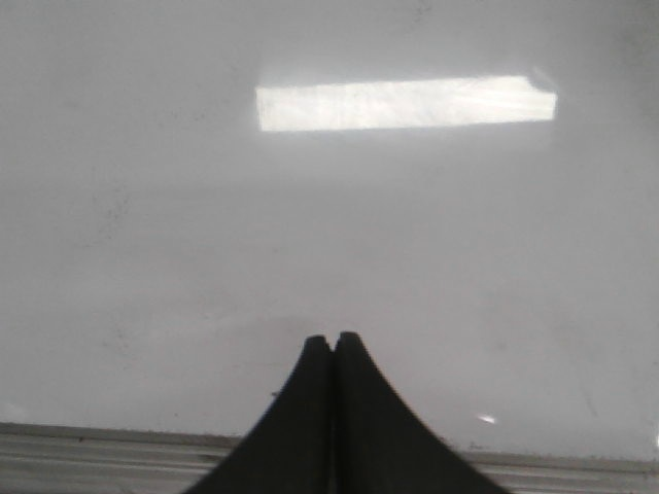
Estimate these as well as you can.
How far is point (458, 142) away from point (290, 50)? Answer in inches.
2.7
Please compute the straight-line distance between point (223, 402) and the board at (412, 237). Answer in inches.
3.2
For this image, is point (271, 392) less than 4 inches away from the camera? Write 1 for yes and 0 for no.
0
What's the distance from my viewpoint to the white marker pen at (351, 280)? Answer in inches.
Not in the image
